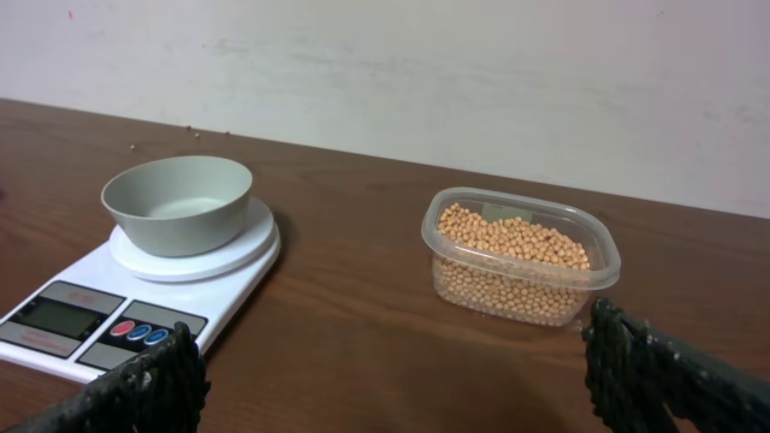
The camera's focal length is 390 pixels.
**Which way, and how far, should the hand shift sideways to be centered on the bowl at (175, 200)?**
About 8.1 inches left, I think.

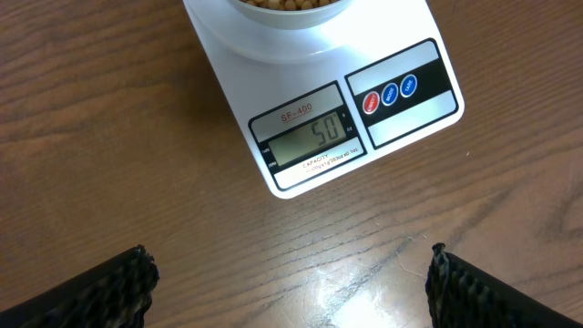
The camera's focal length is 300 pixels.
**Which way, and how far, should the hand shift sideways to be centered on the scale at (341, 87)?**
About 1.3 inches right, I think.

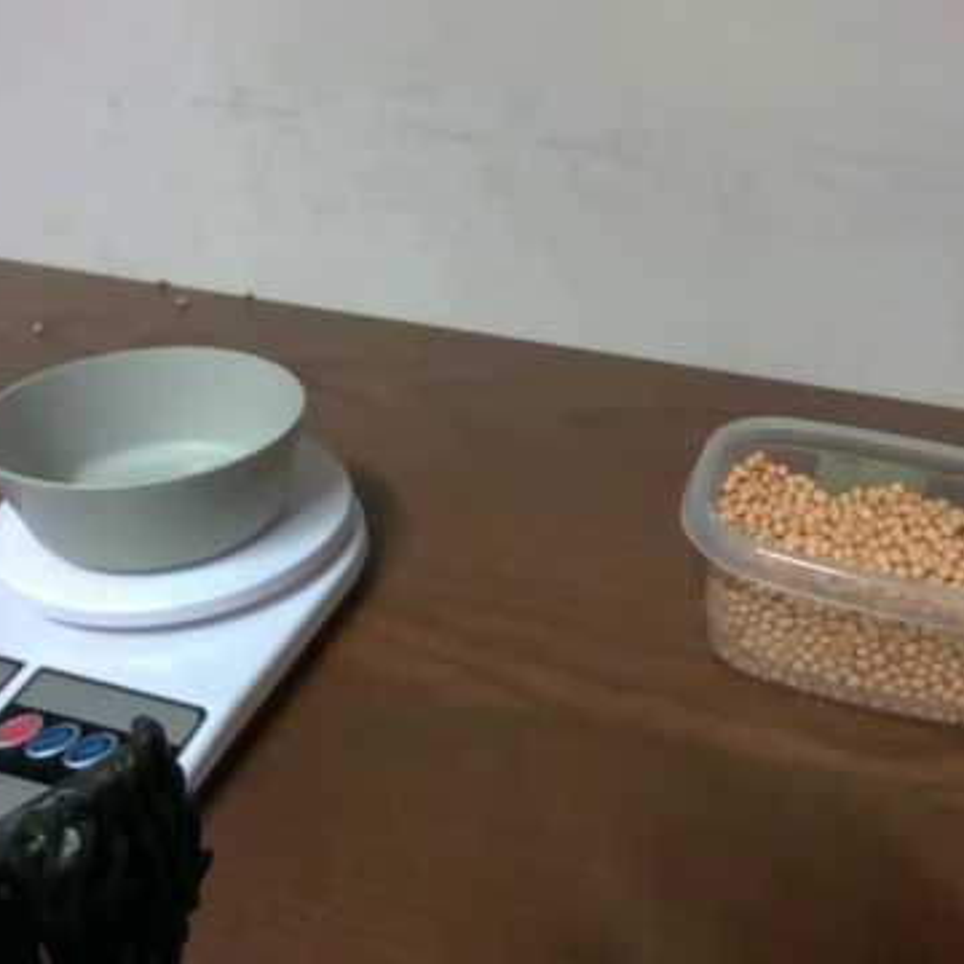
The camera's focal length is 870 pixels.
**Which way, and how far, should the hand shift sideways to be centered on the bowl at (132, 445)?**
About 8.1 inches left, I think.

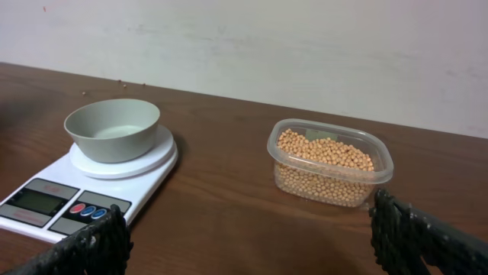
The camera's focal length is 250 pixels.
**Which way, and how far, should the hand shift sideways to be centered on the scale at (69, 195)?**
About 8.2 inches left, I think.

